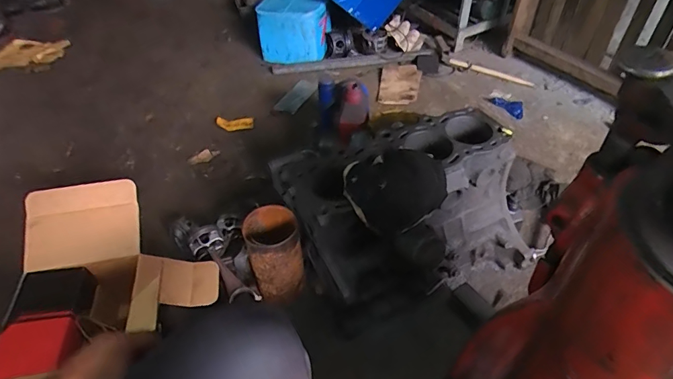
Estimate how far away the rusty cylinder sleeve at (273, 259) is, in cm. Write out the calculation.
Opposite edges: (264, 205), (288, 300)
True size ≈ 18.6 cm
Apparent size = √((288 - 264)² + (300 - 205)²) = 98 px
Focal length ≈ 430 px
Distance = focal length × true size / apparent size = 430 × 18.6 / 98 = 81.6 cm
